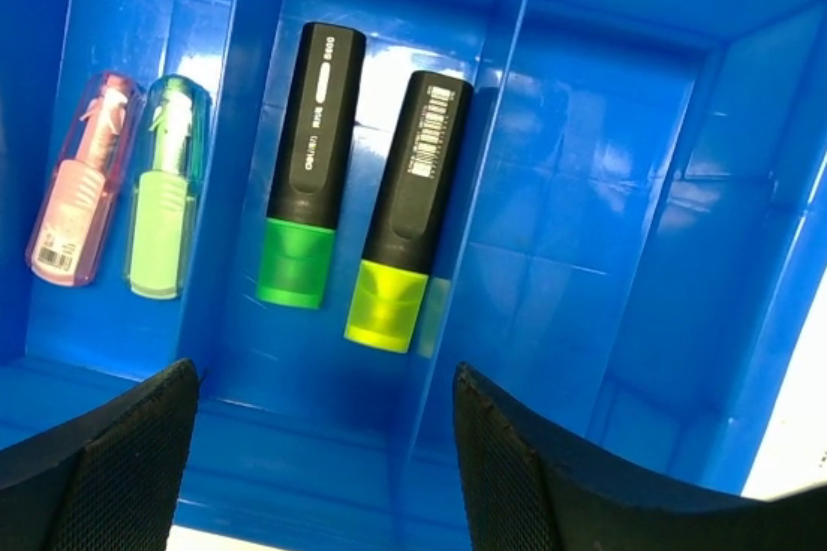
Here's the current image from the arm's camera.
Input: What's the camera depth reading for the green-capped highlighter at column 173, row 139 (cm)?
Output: about 22.3 centimetres
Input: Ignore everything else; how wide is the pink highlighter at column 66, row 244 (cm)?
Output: about 2.4 centimetres
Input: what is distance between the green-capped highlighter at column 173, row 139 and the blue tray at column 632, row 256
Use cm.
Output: about 18.7 centimetres
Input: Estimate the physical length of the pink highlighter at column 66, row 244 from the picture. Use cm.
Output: about 8.5 centimetres
